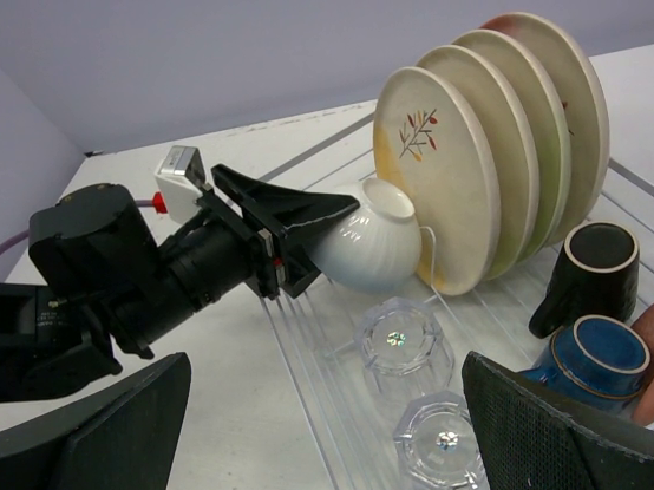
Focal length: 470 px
Moving the blue cup at column 594, row 360 horizontally to reach the dish rack at column 486, row 319: right or left?
Options: right | left
Answer: left
State whether the dark brown cup at column 594, row 278 appears to the right or left of the fingertips in the image.
Options: right | left
Answer: right
In this wrist-camera shot, is the small white bowl at column 368, row 253 to the right or the left of the dark brown cup at column 594, row 278?
Options: left | right
Answer: left
On screen, relative to the blue cup at column 594, row 360, is the dark brown cup at column 594, row 278 up or down?
Options: down | up
Answer: up
depth check: moving the blue cup at column 594, row 360 to the dish rack at column 486, row 319, does it go closer to the camera or farther from it?
Options: farther | closer
Answer: farther
